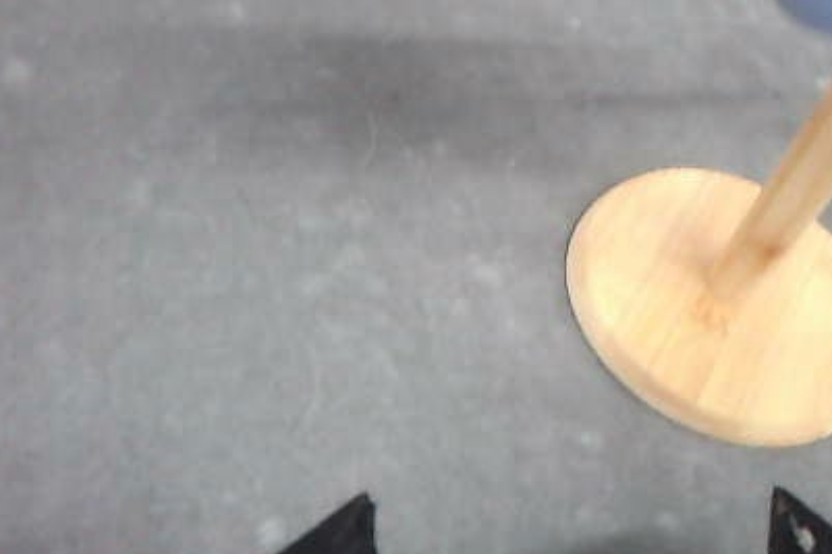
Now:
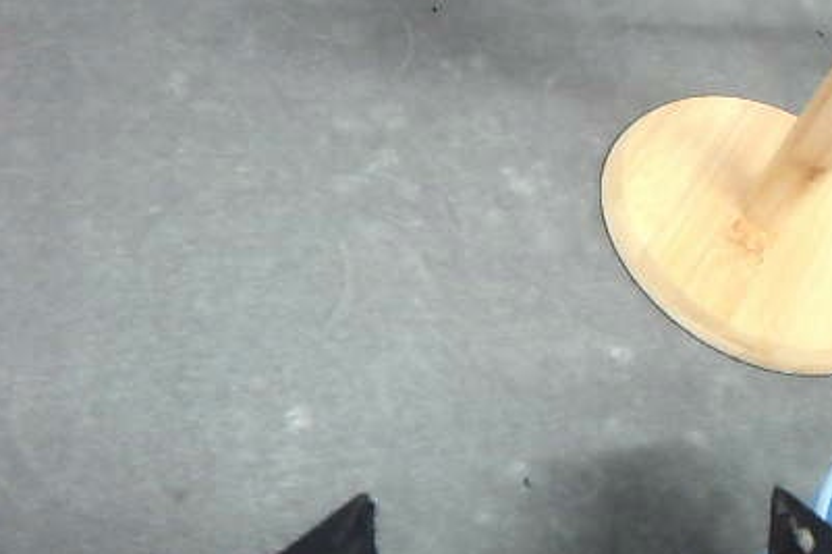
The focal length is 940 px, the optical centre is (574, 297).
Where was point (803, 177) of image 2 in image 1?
[762, 256]
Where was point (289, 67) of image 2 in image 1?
[252, 167]
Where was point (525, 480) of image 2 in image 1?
out of view
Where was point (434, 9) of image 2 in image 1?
[395, 96]
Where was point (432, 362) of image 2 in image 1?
[403, 463]
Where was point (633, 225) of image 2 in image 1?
[598, 308]
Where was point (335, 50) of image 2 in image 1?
[297, 146]
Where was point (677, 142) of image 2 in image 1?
[638, 218]
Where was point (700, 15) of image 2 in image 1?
[657, 84]
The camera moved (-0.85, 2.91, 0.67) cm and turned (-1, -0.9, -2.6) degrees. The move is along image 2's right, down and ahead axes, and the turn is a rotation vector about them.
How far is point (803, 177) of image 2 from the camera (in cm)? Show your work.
Match in image 1: (762, 256)
Lens distortion: small
Without the rotation = (762, 256) rotated by (1, 0.9, 2.6) degrees = (780, 248)
Disparity in y = 248 - 177 = 71 px
Pixels from centre = 248 - 297 = -49 px
Depth = (focal length · move down - pixels from centre · move ahead) / disparity = (940 · 2.91 - (-49) · 0.67) / 71 = (2735.4 - (-32.83)) / 71 = 2768.23 / 71 = 39.0 cm
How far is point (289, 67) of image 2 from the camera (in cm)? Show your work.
Match in image 1: (252, 167)
Lens distortion: small
Without the rotation = (252, 167) rotated by (1, 0.9, 2.6) degrees = (274, 137)
Disparity in y = 137 - 67 = 70 px
Pixels from centre = 137 - 297 = -160 px
Depth = (focal length · move down - pixels from centre · move ahead) / disparity = (940 · 2.91 - (-160) · 0.67) / 70 = (2735.4 - (-107.2)) / 70 = 2842.6 / 70 = 40.6 cm
